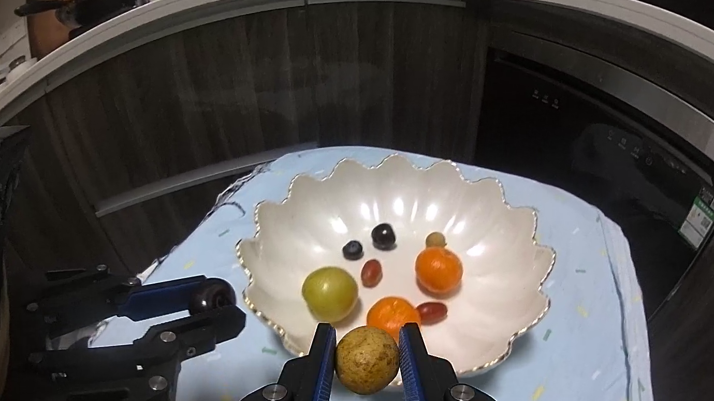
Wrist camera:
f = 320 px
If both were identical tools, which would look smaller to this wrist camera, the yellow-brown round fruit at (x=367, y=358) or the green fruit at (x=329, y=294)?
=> the green fruit
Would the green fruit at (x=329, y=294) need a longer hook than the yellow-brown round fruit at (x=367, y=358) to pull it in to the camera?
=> yes
